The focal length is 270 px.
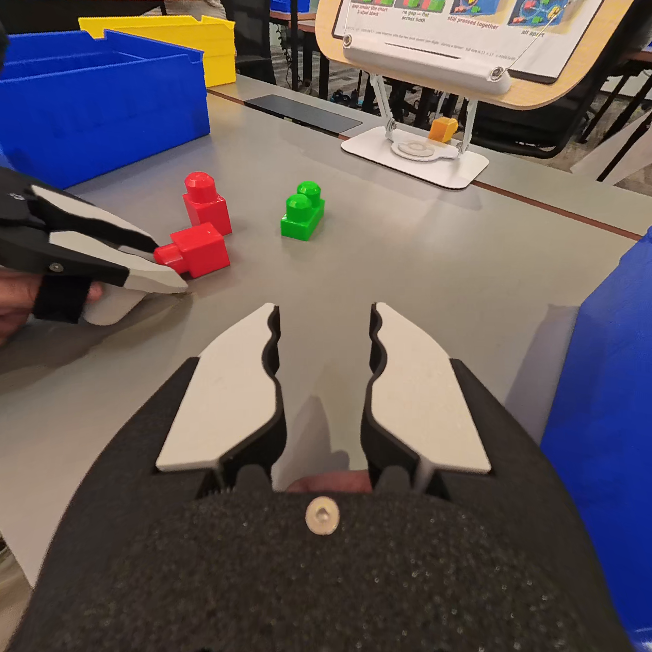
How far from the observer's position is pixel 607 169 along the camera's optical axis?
1.38 m

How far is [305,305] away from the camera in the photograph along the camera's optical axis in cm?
24.7

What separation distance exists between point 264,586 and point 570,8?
48.5cm

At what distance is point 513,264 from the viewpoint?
30.5 cm

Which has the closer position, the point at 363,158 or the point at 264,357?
the point at 264,357

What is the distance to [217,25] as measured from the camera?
58.7 centimetres

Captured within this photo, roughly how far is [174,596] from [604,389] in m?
0.20

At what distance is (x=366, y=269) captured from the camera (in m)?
0.28

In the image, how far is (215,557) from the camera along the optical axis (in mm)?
44

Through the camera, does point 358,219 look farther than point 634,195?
No

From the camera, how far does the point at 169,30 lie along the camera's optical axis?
52.3cm

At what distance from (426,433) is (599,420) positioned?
0.13 m

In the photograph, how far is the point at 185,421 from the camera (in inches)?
2.76

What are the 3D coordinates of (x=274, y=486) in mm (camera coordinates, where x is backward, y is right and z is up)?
(-159, -30, -93)

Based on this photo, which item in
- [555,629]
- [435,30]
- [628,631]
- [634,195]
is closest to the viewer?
[555,629]

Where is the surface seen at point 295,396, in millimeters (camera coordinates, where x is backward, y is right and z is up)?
(-194, -21, -50)

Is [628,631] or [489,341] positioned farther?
[489,341]

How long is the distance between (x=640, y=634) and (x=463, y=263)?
28.4cm

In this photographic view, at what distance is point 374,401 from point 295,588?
44mm

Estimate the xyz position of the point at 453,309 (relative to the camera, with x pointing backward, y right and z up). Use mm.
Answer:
(-257, 120, 16)

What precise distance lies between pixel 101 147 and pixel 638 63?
2.40 meters

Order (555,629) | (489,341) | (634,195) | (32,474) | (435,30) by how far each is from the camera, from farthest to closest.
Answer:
1. (634,195)
2. (435,30)
3. (489,341)
4. (32,474)
5. (555,629)

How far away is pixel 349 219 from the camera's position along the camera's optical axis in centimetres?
34.0
